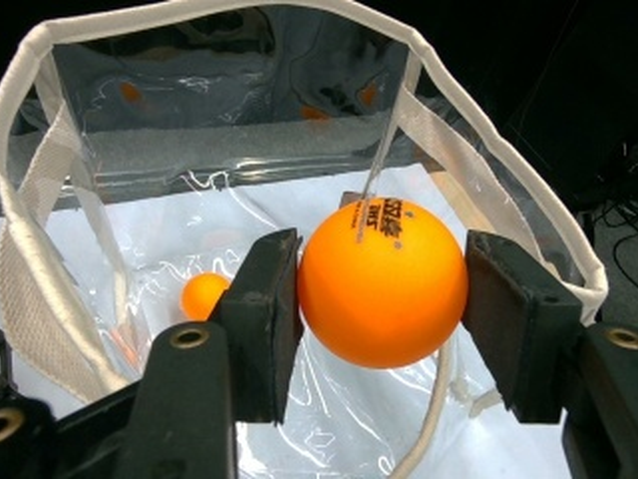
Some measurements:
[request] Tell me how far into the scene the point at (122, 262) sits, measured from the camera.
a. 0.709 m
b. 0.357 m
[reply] b. 0.357 m
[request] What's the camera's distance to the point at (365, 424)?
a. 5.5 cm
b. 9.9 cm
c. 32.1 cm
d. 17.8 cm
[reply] c. 32.1 cm
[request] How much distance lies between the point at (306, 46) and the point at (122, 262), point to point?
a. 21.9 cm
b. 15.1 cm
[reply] a. 21.9 cm
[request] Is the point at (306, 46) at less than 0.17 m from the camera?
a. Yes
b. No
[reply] b. No
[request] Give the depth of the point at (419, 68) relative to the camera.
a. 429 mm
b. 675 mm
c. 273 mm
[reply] c. 273 mm
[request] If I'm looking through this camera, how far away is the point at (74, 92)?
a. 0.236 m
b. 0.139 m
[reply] a. 0.236 m
